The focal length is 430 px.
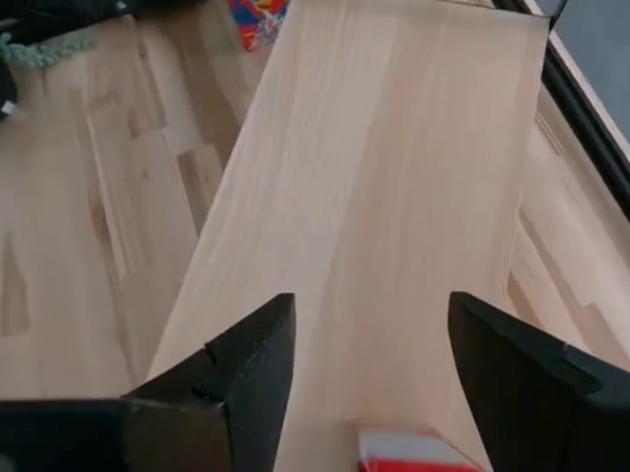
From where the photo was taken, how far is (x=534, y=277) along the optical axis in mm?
397

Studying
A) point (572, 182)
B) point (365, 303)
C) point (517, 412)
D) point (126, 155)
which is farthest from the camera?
point (126, 155)

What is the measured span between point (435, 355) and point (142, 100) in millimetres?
437

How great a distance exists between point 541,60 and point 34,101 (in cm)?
54.5

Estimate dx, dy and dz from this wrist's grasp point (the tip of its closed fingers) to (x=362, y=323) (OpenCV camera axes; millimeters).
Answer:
(13, 35, 150)

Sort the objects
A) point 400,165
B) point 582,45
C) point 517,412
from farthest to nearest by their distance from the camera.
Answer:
point 582,45 → point 400,165 → point 517,412

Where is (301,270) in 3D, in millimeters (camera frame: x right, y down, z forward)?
(-8, 22, 273)

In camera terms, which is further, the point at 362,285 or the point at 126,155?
the point at 126,155

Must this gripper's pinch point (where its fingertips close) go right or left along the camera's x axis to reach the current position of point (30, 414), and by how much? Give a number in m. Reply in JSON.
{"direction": "left", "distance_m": 0.039}

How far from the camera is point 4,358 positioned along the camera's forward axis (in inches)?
16.86

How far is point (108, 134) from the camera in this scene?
19.46 inches

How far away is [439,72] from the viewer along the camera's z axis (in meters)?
0.30

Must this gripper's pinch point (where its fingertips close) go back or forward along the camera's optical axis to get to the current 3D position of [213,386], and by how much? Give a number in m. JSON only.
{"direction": "back", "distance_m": 0.047}

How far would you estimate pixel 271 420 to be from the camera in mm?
81

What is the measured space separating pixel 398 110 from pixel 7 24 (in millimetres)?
497

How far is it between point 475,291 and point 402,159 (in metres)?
0.10

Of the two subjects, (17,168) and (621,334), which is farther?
(17,168)

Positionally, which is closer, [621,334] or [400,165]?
[400,165]

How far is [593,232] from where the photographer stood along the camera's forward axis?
1.319 ft

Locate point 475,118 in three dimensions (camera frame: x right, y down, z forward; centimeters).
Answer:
(11.2, -8.2, 29.1)

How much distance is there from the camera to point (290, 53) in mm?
324

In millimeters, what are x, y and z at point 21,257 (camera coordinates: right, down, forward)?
(-307, 23, 459)

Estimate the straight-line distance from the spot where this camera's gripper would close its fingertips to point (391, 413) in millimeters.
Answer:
159

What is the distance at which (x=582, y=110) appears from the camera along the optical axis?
1.395 feet

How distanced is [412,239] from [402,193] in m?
0.03

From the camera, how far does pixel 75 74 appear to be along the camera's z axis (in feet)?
1.73

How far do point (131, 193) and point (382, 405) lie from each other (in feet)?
1.17
